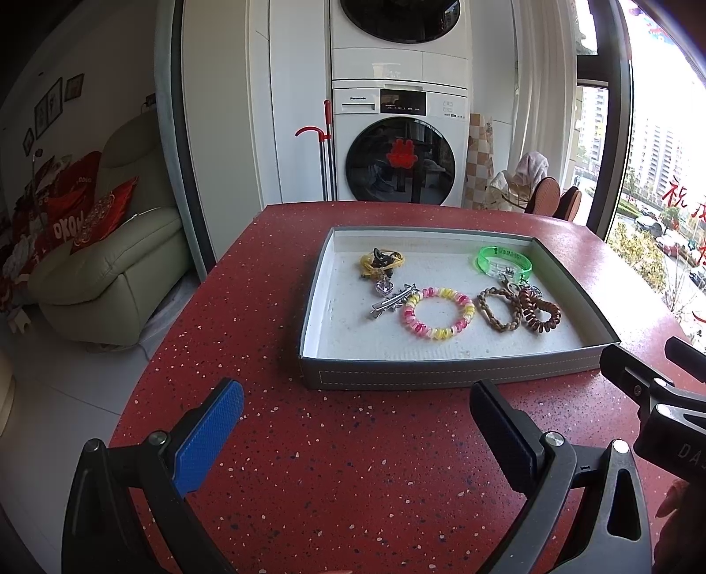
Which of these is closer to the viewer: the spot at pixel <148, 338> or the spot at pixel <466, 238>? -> the spot at pixel <466, 238>
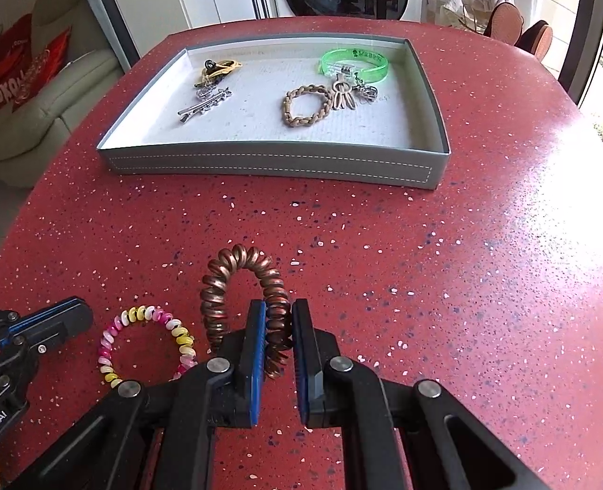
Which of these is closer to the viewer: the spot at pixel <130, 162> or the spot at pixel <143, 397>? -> the spot at pixel <143, 397>
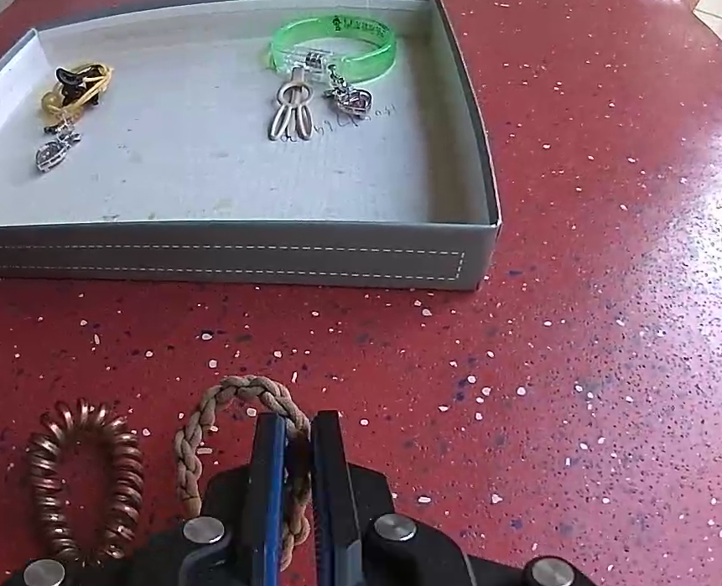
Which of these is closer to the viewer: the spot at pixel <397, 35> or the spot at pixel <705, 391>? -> the spot at pixel <705, 391>
